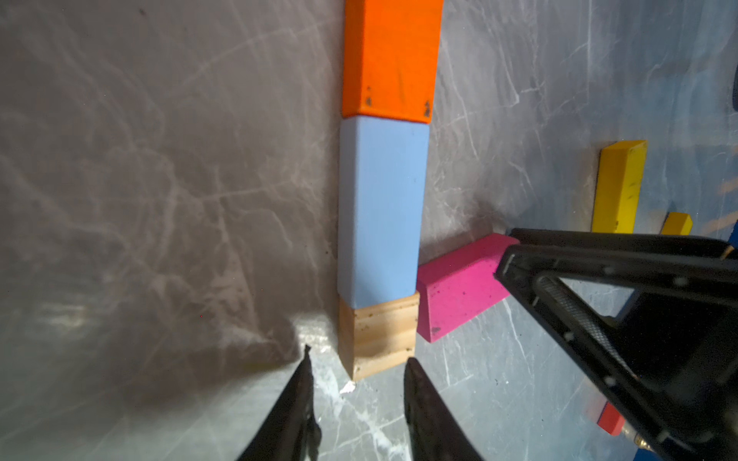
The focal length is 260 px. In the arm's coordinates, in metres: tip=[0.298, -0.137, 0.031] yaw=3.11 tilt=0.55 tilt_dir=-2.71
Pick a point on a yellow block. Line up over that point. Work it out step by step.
Yellow block: at (619, 188)
Where the gripper would land: (357, 367)
Offset right in the picture ~ 0.199 m
Offset up in the picture ~ 0.053 m
Picture right, in the arm's axes = (cos(yaw), sin(yaw)) = (cos(3.11), sin(3.11)) = (-1.000, 0.032)
Picture up, in the arm's axes = (-sin(yaw), cos(yaw)) = (-0.032, -1.000)
Move = offset right * picture right + offset up * picture up = 0.199 * (-1.000, 0.032) + 0.053 * (-0.032, -1.000) = (-0.201, -0.047) m
Goal = tip + move = (0.298, -0.137) + (-0.201, -0.047) = (0.097, -0.184) m
Distance to move = sqrt((-0.201)**2 + (-0.047)**2) = 0.206 m
Lined up already (within 0.02 m)? 0.206 >= 0.02, so no
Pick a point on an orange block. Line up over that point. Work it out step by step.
Orange block: at (391, 59)
Where the gripper would land: (357, 367)
Offset right in the picture ~ 0.011 m
Offset up in the picture ~ 0.098 m
Picture right, in the arm's axes = (cos(yaw), sin(yaw)) = (cos(3.11), sin(3.11)) = (-1.000, 0.032)
Picture up, in the arm's axes = (-sin(yaw), cos(yaw)) = (-0.032, -1.000)
Move = offset right * picture right + offset up * picture up = 0.011 * (-1.000, 0.032) + 0.098 * (-0.032, -1.000) = (-0.014, -0.098) m
Goal = tip + move = (0.298, -0.137) + (-0.014, -0.098) = (0.284, -0.235) m
Distance to move = sqrt((-0.014)**2 + (-0.098)**2) = 0.099 m
Lined up already (within 0.02 m)? 0.099 >= 0.02, so no
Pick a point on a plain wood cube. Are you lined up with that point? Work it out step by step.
Plain wood cube: at (379, 335)
Where the gripper would land: (357, 367)
Offset right in the picture ~ 0.010 m
Offset up in the picture ~ 0.009 m
Picture right, in the arm's axes = (cos(yaw), sin(yaw)) = (cos(3.11), sin(3.11)) = (-1.000, 0.032)
Picture up, in the arm's axes = (-sin(yaw), cos(yaw)) = (-0.032, -1.000)
Move = offset right * picture right + offset up * picture up = 0.010 * (-1.000, 0.032) + 0.009 * (-0.032, -1.000) = (-0.010, -0.009) m
Goal = tip + move = (0.298, -0.137) + (-0.010, -0.009) = (0.288, -0.146) m
Distance to move = sqrt((-0.010)**2 + (-0.009)**2) = 0.013 m
Lined up (within 0.02 m)? 0.013 < 0.02, so yes
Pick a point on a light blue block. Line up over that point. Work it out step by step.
Light blue block: at (384, 207)
Where the gripper would land: (357, 367)
Offset right in the picture ~ 0.010 m
Offset up in the picture ~ 0.056 m
Picture right, in the arm's axes = (cos(yaw), sin(yaw)) = (cos(3.11), sin(3.11)) = (-1.000, 0.032)
Picture up, in the arm's axes = (-sin(yaw), cos(yaw)) = (-0.032, -1.000)
Move = offset right * picture right + offset up * picture up = 0.010 * (-1.000, 0.032) + 0.056 * (-0.032, -1.000) = (-0.012, -0.056) m
Goal = tip + move = (0.298, -0.137) + (-0.012, -0.056) = (0.286, -0.193) m
Distance to move = sqrt((-0.012)**2 + (-0.056)**2) = 0.057 m
Lined up already (within 0.02 m)? 0.057 >= 0.02, so no
